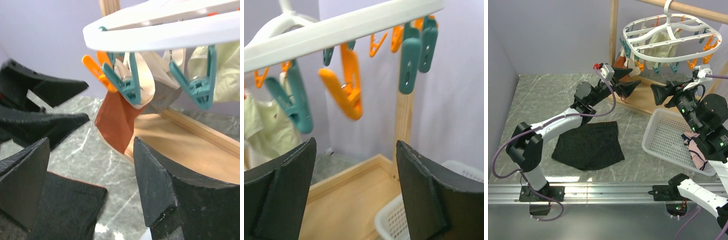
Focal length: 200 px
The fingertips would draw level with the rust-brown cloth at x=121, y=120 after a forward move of 0.21 m.
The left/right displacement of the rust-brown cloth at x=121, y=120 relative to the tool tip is 0.06 m right.
